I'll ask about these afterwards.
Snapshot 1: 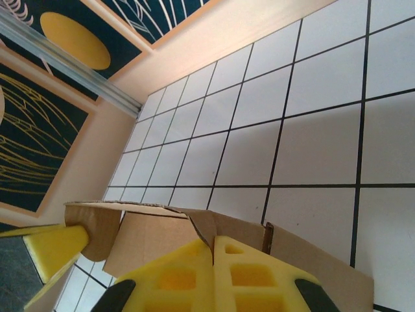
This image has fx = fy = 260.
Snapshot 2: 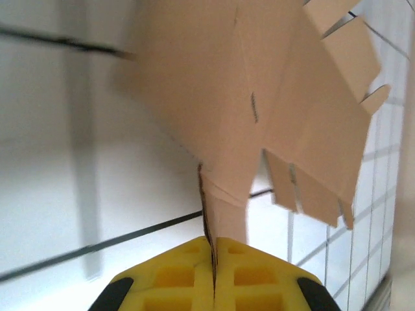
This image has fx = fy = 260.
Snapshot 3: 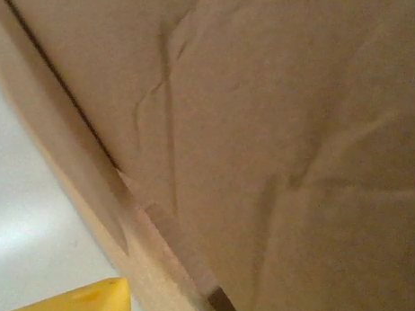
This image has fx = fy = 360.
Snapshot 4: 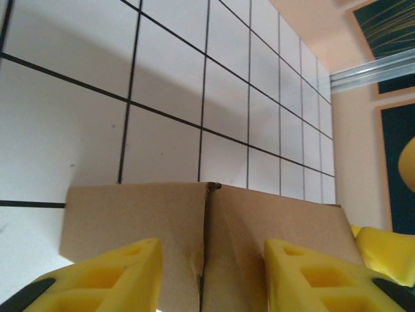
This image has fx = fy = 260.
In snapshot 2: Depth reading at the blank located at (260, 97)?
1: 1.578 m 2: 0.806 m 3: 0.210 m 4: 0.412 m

3

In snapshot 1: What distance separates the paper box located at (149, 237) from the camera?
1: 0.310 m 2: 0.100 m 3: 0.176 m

3

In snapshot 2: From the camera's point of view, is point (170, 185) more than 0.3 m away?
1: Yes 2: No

2

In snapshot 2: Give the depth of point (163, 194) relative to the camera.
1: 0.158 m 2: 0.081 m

1

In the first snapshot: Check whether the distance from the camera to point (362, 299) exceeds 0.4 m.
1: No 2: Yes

1

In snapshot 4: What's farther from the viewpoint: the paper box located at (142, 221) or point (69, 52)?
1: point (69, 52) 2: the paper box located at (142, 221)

1

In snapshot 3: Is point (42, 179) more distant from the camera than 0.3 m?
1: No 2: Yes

1

